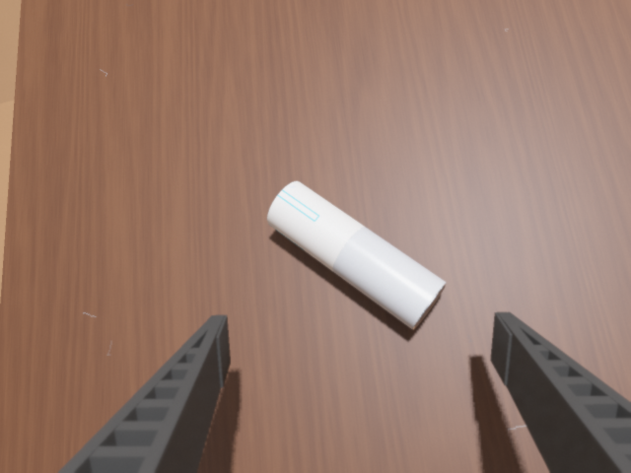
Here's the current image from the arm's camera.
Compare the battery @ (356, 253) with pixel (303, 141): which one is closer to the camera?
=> The battery @ (356, 253) is closer to the camera.
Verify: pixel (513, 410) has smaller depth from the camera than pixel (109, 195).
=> yes
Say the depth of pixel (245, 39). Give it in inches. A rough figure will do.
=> 10 inches, roughly.
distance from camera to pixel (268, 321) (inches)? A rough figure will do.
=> Around 8 inches.
